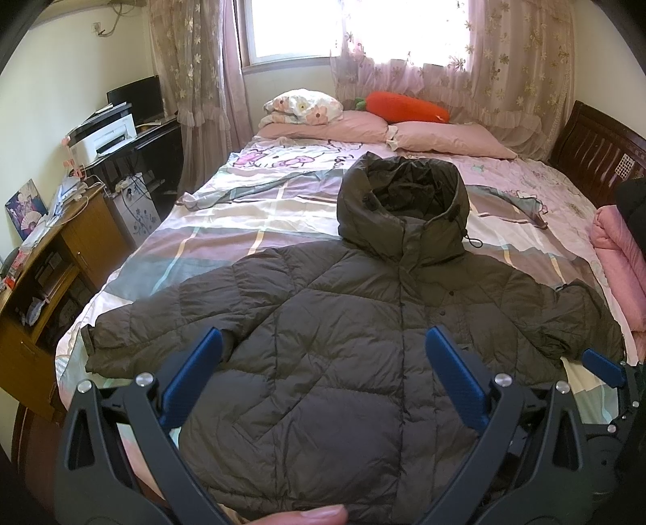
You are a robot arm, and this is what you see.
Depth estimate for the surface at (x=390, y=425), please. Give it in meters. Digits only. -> 0.266
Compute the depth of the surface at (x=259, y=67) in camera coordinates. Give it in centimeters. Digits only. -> 127.9
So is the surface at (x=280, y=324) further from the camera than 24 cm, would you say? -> yep
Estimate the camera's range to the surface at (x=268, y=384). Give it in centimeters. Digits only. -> 32.1
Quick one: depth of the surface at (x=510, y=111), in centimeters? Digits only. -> 102.7
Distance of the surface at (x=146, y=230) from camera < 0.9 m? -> nope
